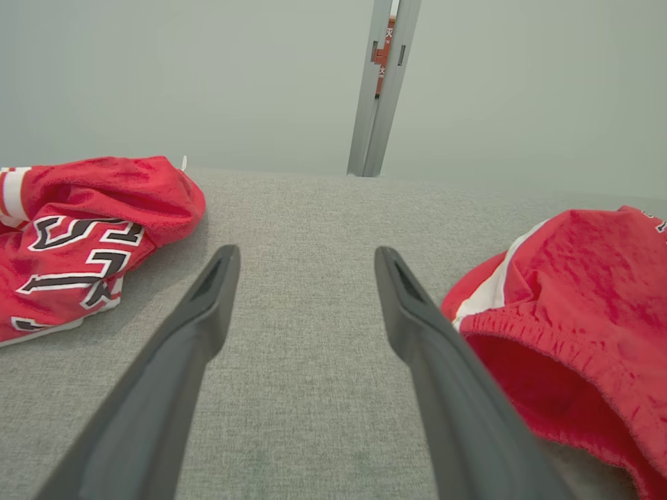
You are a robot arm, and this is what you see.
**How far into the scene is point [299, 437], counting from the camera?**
16.8 centimeters.

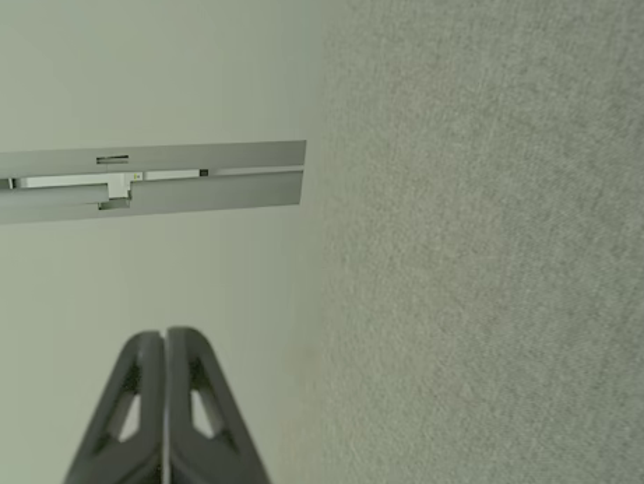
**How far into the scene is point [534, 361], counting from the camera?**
23.4 centimeters.

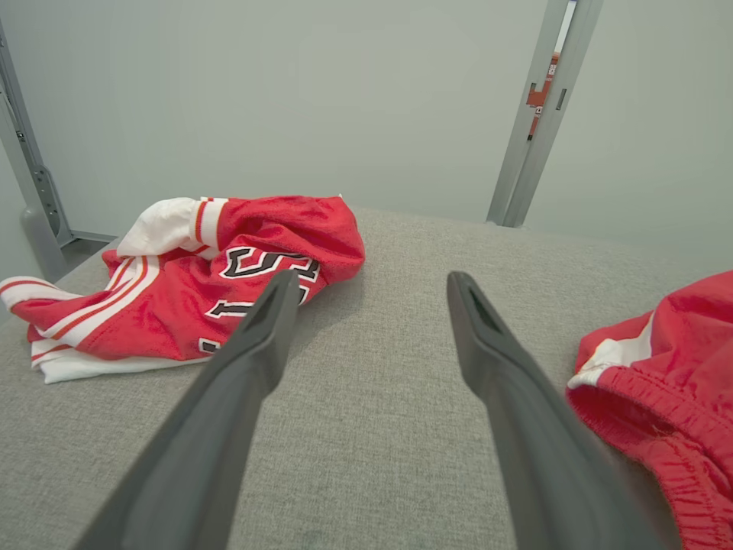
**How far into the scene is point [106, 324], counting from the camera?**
21.1 centimeters.

